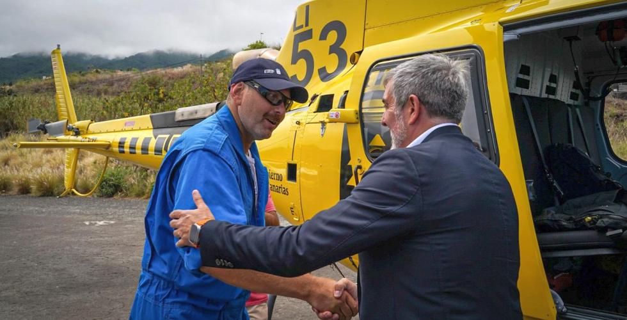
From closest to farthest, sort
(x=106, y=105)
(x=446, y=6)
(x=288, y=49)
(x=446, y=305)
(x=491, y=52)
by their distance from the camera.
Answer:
(x=446, y=305) → (x=491, y=52) → (x=446, y=6) → (x=288, y=49) → (x=106, y=105)

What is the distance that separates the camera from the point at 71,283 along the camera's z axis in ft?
18.8

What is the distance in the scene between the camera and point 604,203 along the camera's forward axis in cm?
341

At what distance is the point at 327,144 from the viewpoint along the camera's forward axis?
3.60 metres

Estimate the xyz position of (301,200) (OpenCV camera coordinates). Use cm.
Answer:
(-9, 30, 387)

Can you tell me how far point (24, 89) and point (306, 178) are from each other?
57.0m

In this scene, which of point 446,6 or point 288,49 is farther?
point 288,49

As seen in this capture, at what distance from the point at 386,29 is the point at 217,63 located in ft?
132

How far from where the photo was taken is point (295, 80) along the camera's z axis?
471 centimetres

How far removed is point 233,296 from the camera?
2031mm

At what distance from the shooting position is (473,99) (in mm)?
2773

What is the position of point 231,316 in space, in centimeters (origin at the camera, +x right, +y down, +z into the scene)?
(-33, 63, 208)

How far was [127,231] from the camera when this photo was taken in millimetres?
8391

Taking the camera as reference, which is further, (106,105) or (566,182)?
(106,105)

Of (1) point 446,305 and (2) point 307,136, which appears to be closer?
(1) point 446,305

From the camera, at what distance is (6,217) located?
9.85 meters

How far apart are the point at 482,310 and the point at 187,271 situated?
107cm

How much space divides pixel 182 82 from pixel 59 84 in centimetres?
2586

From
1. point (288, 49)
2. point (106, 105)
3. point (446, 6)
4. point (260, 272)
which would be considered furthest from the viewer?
point (106, 105)

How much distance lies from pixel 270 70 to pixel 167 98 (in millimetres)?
22326

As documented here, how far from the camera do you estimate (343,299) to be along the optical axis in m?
2.01

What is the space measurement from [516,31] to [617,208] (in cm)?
139

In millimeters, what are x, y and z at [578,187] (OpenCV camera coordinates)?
(1902, 195, 3699)
